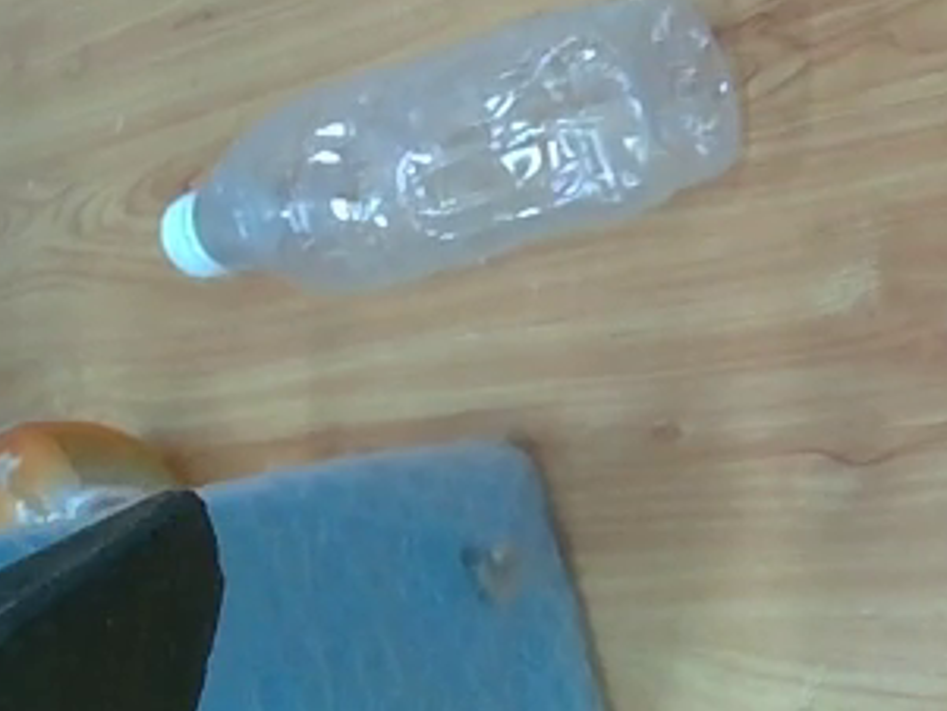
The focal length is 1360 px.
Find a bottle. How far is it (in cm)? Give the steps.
Pixel: (479, 149)
Edge pixels: (414, 60), (479, 260)
Apparent span = √((479 - 414)² + (260 - 60)²) = 210 px
True span ≈ 5.8 cm
Distance = focal length · true span / apparent span = 1360 · 5.8 / 210 = 37.6 cm
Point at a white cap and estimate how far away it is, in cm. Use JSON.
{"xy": [184, 246], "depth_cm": 45.3}
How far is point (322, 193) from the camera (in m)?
0.395
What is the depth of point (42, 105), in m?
0.584
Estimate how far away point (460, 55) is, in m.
0.368
